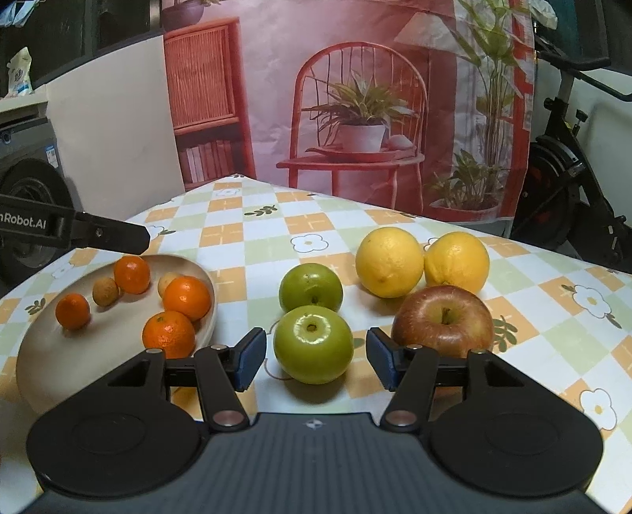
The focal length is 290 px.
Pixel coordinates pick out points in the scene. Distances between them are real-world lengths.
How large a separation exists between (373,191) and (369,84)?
33.3 centimetres

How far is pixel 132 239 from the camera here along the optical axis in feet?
0.531

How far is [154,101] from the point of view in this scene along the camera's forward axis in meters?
0.868

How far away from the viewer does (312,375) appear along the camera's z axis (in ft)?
0.453

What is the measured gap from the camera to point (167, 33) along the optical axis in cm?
53.8

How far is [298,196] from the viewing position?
464 millimetres

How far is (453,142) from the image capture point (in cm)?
85.1

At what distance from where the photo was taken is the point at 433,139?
838mm

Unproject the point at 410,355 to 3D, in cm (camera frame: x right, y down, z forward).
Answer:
(3.3, 3.3, 9.5)

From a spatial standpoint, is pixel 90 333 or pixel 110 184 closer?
pixel 90 333

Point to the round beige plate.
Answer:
(55, 364)

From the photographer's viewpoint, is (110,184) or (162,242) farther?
(110,184)

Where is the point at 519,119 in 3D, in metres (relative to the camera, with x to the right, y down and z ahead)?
(0.775, -0.532, 0.820)

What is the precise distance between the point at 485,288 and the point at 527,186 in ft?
3.714

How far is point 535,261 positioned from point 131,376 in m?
0.376

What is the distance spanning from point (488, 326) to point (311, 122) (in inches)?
29.79

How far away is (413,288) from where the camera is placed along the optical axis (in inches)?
8.73

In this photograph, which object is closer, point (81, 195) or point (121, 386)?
point (121, 386)
